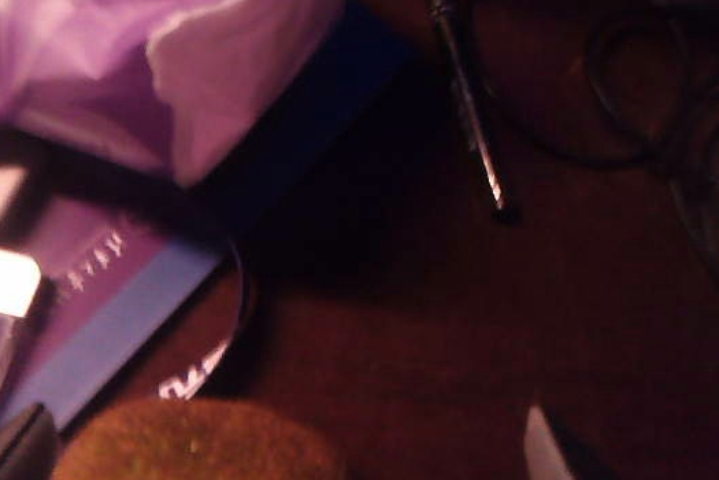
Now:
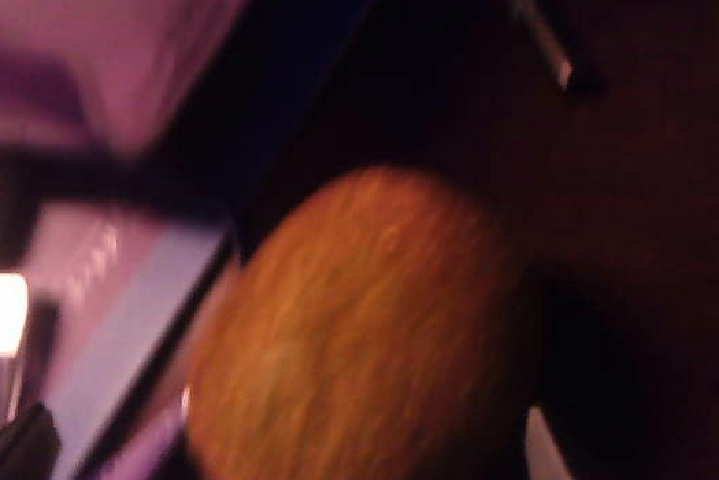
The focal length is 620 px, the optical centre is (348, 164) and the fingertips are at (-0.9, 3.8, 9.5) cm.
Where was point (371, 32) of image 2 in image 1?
[362, 126]
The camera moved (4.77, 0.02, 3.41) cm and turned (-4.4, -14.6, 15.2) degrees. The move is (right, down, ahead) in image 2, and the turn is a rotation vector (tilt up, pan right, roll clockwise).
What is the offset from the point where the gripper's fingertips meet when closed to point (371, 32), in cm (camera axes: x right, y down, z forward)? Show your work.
Match in image 1: (362, 126)
Lens distortion: small
With the camera's turn undone = (362, 126) rotated by (4.4, 14.6, -15.2) degrees = (506, 52)
Disparity in x = 506 - 371 = 135 px
Pixels from centre = 506 - 348 = 158 px
Depth = (focal length * move right - pixels from centre * move ahead) / disparity = (620 * 4.77 - 158 * 3.41) / 135 = (2957.4 - 538.78) / 135 = 2418.62 / 135 = 17.9 cm
Right of the camera = (x - centre x) * depth / focal length = (371 - 348) * 17.9 / 620 = 0.7 cm
Down from the camera = (y - centre y) * depth / focal length = (32 - 164) * 17.9 / 620 = -3.8 cm
From the fingertips = (right, down, depth) - fingertips = (0.7, -3.8, 17.9) - (-0.9, 3.8, 9.5) = (1.6, -7.6, 8.4) cm
Would closing now pinch that exact spot? no
